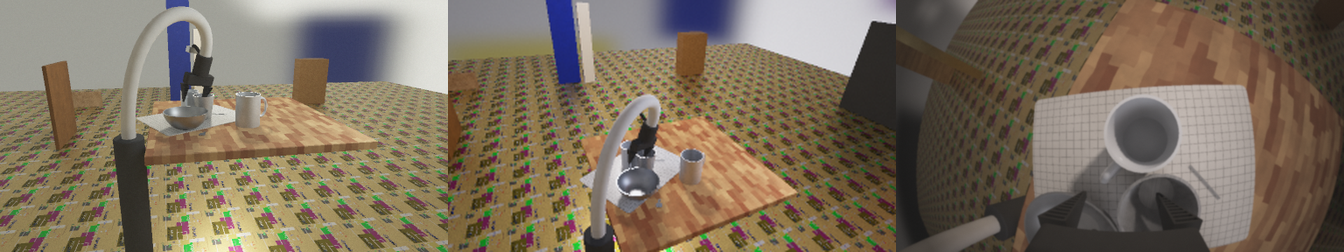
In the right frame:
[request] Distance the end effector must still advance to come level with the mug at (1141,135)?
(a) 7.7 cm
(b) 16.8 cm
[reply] (a) 7.7 cm
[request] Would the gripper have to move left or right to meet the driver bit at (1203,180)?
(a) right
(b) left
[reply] (a) right
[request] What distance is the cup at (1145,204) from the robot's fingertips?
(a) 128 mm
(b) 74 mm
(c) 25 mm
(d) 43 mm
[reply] (b) 74 mm
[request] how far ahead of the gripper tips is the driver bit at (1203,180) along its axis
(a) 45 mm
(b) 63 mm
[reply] (a) 45 mm
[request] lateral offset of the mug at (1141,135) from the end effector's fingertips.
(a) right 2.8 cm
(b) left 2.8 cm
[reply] (a) right 2.8 cm
